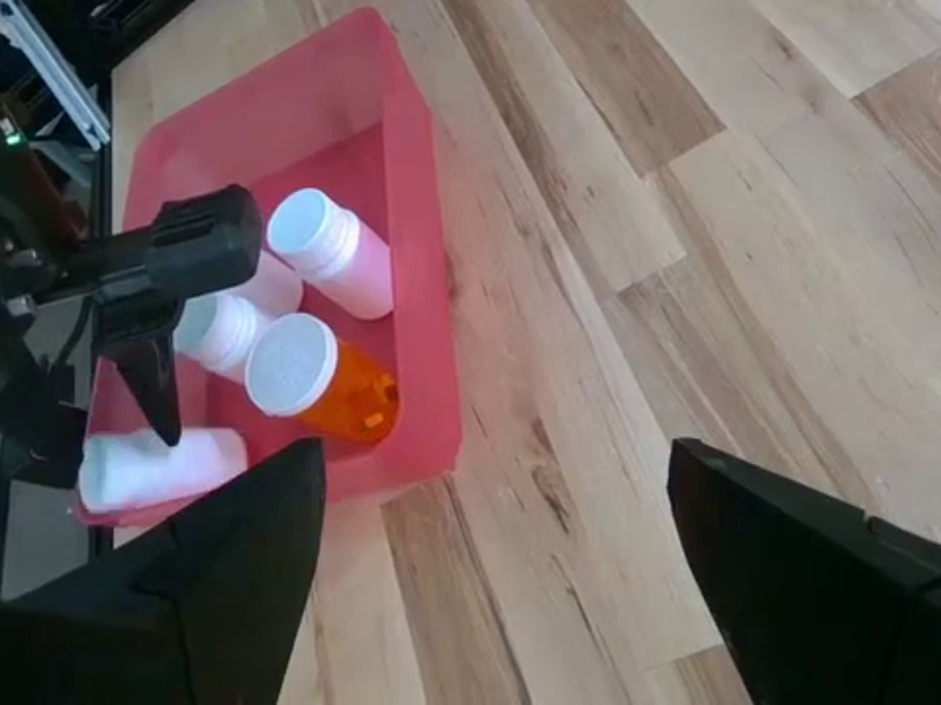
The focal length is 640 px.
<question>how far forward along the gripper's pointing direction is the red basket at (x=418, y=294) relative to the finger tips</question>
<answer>7.0 inches</answer>
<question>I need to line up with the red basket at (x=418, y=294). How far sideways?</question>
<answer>left by 0.9 inches</answer>
